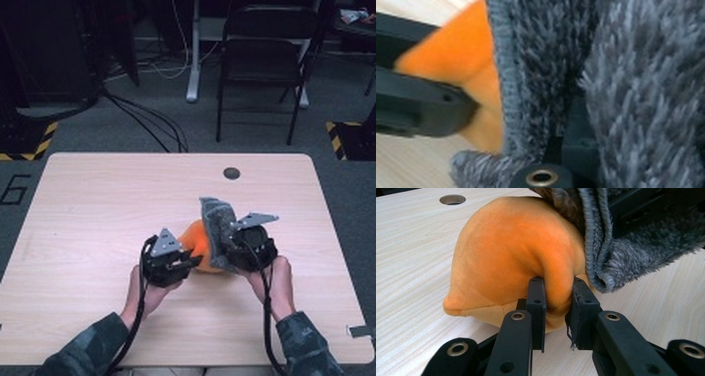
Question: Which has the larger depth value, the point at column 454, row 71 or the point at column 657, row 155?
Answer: The point at column 454, row 71.

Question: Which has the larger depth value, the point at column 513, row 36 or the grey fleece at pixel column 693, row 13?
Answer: The point at column 513, row 36.

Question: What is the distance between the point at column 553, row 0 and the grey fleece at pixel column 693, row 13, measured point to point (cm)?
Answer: 3.2cm.

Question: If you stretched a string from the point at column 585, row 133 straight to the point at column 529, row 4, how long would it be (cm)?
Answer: 3.1cm.

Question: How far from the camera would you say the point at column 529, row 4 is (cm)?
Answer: 8.5cm.

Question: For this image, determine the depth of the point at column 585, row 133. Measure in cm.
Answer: 7.8cm.

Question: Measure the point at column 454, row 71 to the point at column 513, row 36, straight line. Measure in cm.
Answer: 8.5cm.

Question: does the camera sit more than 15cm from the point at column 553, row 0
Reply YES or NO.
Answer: NO.

